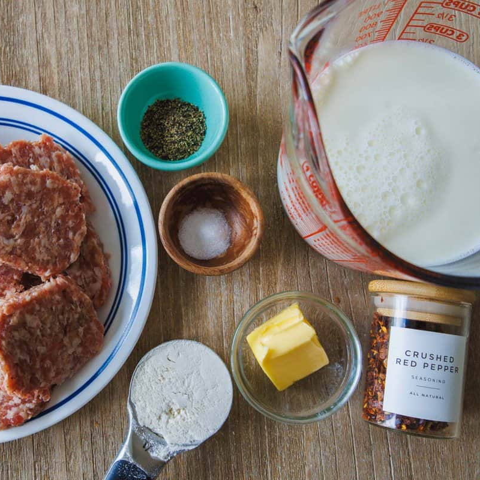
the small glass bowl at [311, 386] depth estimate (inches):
15.9
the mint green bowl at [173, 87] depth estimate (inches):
16.3
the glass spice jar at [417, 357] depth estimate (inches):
14.7
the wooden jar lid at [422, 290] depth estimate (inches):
14.9
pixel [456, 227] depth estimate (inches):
13.5
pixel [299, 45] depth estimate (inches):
11.6
